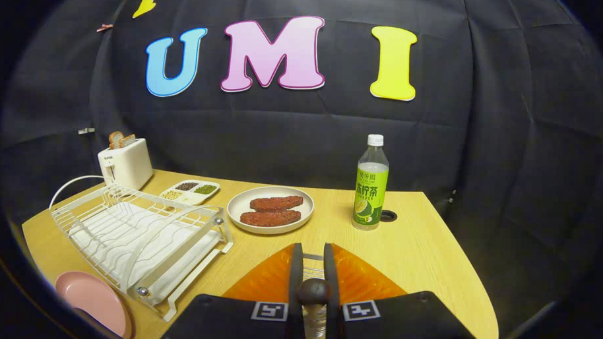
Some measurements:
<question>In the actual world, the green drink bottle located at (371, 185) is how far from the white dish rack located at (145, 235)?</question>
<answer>About 19.2 inches.</answer>
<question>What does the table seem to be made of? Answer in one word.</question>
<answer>Wood</answer>
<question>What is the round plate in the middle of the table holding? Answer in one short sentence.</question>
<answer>Two reddish-brown, sausage-like pieces of food are on the plate.</answer>
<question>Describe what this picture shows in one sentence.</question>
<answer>A gripper points toward a light table with a dish rack, a toaster, plates, a divided dish and a drink bottle, in front of a black cloth with large colourful letters on it.</answer>
